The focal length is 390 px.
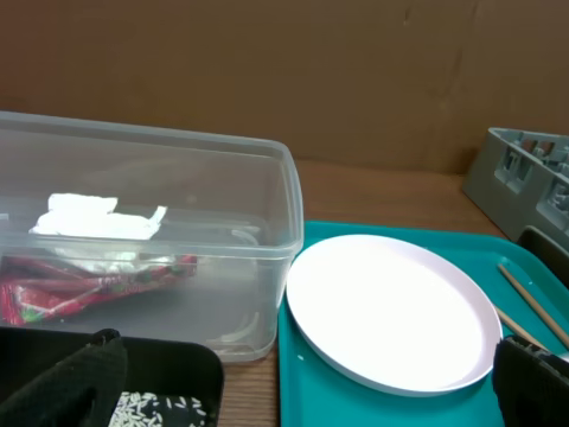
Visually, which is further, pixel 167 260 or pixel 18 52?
pixel 18 52

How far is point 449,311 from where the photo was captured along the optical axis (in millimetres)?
343

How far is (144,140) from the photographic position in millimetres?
373

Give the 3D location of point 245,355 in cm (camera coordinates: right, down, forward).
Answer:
(-2.7, 10.3, 28.1)

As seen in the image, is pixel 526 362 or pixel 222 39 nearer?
pixel 526 362

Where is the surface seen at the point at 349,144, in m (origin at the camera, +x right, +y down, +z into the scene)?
(0.105, -0.112, 0.617)

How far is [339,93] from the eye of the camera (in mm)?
574

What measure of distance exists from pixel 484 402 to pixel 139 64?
56.1cm

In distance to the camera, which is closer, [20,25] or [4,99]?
[20,25]

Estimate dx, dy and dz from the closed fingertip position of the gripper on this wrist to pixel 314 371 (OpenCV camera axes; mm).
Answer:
(17, 82, 186)

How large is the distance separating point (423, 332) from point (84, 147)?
349 mm

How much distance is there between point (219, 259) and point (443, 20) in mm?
495

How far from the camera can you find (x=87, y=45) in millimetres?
532

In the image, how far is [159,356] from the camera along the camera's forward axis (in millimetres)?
241

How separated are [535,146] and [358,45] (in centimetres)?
32.6

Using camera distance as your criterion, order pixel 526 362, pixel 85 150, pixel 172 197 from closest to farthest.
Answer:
pixel 526 362
pixel 85 150
pixel 172 197

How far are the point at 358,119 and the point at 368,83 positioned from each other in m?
0.055

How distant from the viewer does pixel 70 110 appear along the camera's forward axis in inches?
22.72

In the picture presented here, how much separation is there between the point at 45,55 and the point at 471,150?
654 mm

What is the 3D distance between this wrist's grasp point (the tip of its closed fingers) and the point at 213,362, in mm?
160

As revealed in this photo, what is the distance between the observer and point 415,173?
635mm

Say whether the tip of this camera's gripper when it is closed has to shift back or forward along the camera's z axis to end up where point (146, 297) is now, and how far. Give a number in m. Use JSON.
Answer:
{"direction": "forward", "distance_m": 0.155}

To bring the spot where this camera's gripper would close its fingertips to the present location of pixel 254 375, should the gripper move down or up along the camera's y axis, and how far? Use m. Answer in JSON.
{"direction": "down", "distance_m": 0.081}

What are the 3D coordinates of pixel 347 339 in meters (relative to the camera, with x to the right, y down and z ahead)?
(0.051, 0.101, 0.304)

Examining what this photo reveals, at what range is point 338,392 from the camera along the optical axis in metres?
0.269

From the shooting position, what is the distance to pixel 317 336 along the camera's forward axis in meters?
0.298

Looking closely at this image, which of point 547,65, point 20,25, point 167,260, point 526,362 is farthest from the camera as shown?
point 547,65
